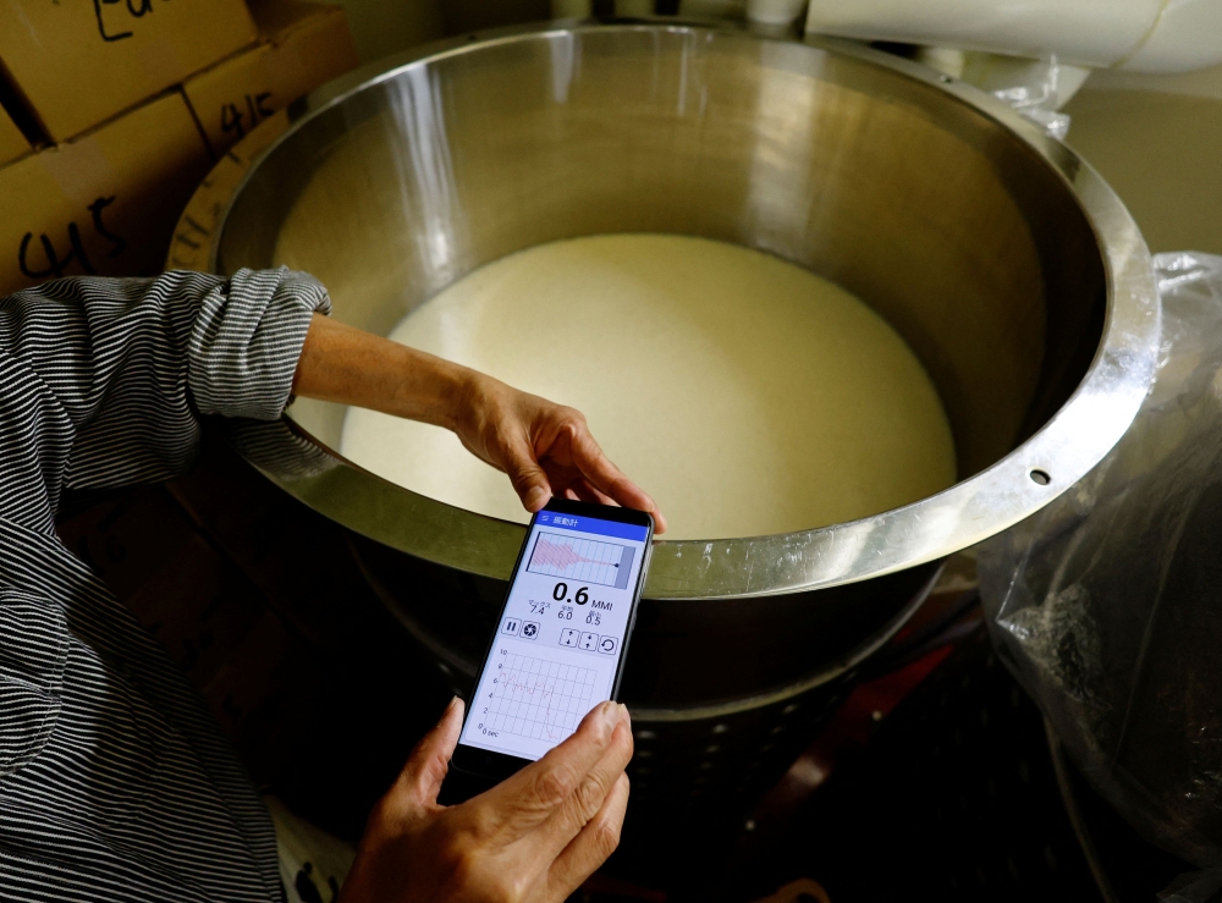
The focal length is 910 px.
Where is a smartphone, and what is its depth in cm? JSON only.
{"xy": [556, 636], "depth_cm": 42.7}
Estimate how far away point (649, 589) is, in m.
0.44
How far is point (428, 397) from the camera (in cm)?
53.3
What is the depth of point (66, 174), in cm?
60.7
